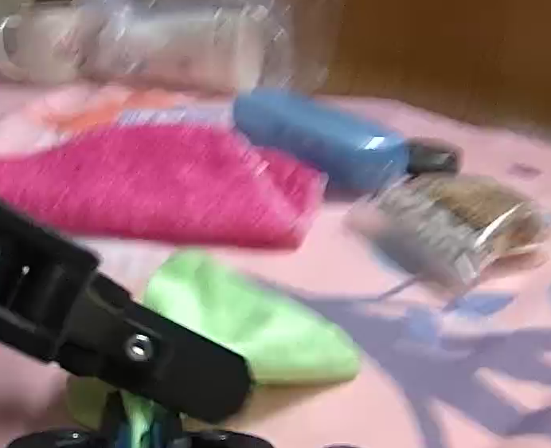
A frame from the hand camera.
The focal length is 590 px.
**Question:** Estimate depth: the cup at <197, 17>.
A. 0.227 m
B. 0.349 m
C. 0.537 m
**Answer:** C. 0.537 m

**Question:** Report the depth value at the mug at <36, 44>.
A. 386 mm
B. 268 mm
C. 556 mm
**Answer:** C. 556 mm

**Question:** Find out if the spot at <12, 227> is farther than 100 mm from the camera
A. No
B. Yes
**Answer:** A. No

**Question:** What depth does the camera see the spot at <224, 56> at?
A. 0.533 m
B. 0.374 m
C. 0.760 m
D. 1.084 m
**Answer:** A. 0.533 m

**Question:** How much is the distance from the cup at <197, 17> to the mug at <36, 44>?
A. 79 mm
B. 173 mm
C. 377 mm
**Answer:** B. 173 mm

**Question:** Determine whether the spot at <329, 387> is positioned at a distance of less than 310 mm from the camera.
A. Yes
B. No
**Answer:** A. Yes

